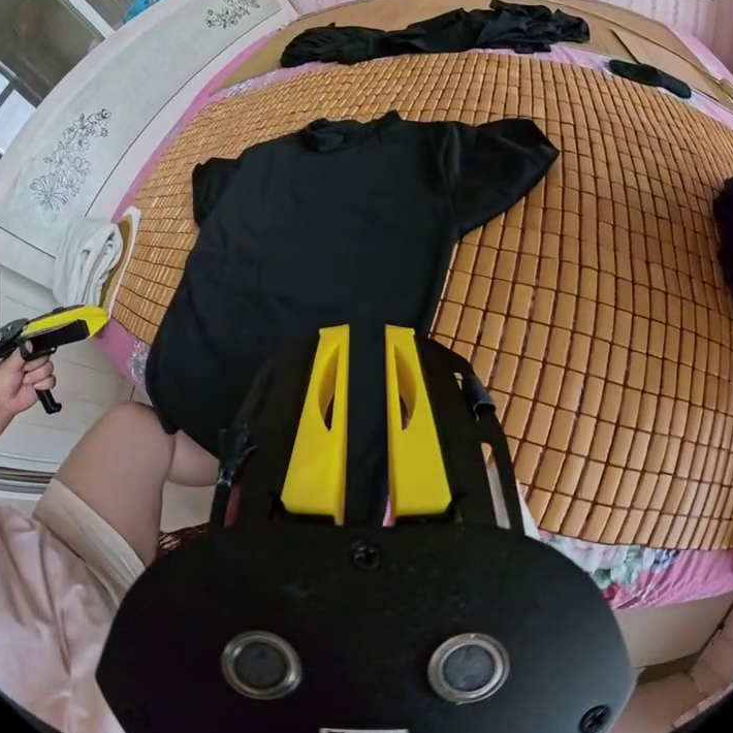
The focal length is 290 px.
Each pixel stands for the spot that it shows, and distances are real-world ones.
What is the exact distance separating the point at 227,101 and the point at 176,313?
36.52 inches

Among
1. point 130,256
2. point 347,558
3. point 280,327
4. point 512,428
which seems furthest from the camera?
point 130,256

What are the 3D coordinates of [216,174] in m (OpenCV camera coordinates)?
(-0.350, -0.427, 0.518)

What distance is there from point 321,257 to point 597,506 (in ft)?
1.541

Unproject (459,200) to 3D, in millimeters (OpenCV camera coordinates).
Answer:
(128, -222, 340)

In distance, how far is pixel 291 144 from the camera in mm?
475

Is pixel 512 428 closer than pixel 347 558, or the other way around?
pixel 347 558

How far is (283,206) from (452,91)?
1.375 ft

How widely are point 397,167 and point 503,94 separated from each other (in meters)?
0.291

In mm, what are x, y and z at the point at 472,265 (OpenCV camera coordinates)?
(131, -122, 328)

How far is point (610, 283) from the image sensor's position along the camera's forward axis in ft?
0.863

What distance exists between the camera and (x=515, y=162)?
0.302 metres

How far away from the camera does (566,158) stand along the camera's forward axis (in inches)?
11.85

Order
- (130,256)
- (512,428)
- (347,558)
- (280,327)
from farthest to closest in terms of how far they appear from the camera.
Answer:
(130,256) > (280,327) > (512,428) > (347,558)

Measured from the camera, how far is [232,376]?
16.14 inches

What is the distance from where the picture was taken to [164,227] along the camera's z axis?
23.43 inches

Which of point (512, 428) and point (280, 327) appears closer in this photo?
point (512, 428)

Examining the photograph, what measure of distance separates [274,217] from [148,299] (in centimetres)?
37.3

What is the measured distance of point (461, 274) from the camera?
33.0cm

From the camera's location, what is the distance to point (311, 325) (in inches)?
14.88

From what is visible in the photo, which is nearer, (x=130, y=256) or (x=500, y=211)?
(x=500, y=211)

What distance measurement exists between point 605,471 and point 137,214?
119.5cm

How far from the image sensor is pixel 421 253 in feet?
1.146
